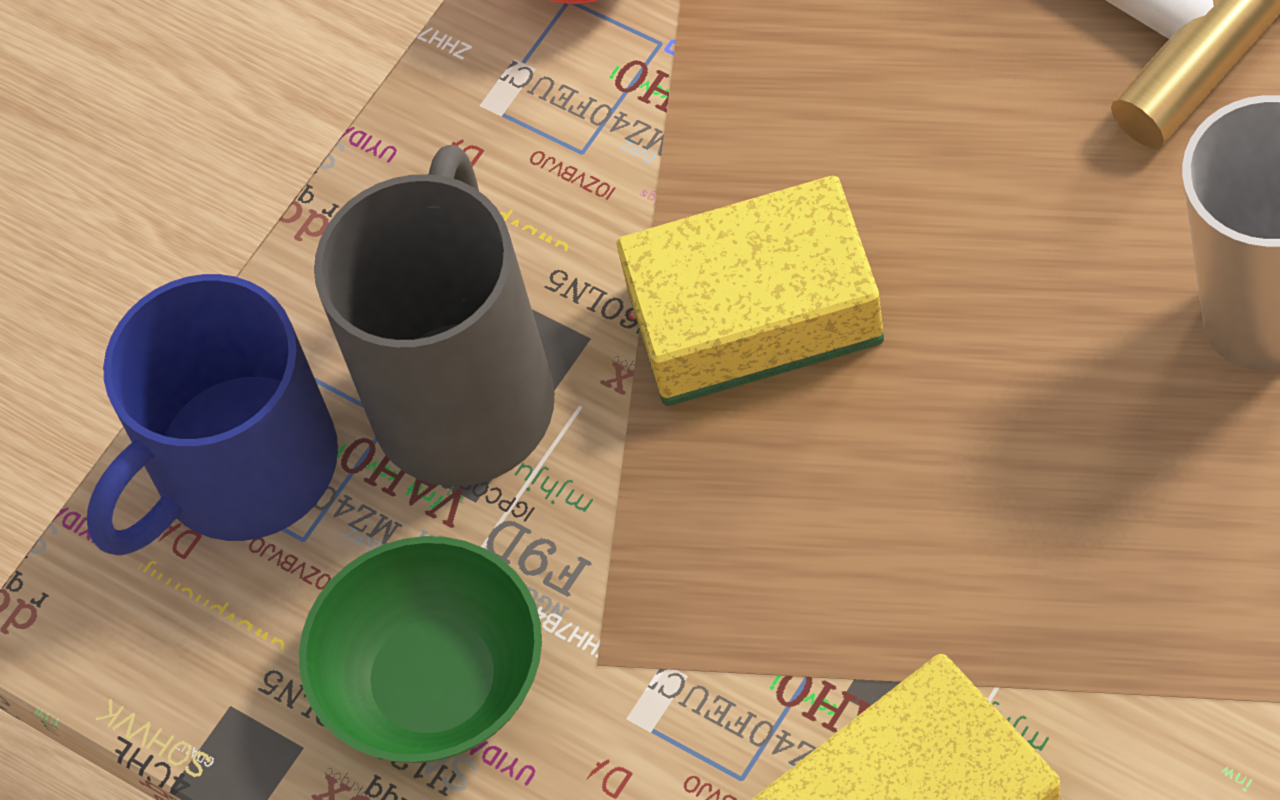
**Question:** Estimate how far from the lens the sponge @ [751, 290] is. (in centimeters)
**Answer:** 138 centimetres.

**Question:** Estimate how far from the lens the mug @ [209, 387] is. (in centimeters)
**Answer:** 143 centimetres.

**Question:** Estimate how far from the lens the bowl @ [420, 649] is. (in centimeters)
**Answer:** 137 centimetres.

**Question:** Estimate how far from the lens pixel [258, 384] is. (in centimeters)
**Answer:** 143 centimetres.

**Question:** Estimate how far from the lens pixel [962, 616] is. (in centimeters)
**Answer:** 135 centimetres.

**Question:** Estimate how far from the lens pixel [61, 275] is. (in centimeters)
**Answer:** 237 centimetres.

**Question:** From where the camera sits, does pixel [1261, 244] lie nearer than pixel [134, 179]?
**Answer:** Yep.

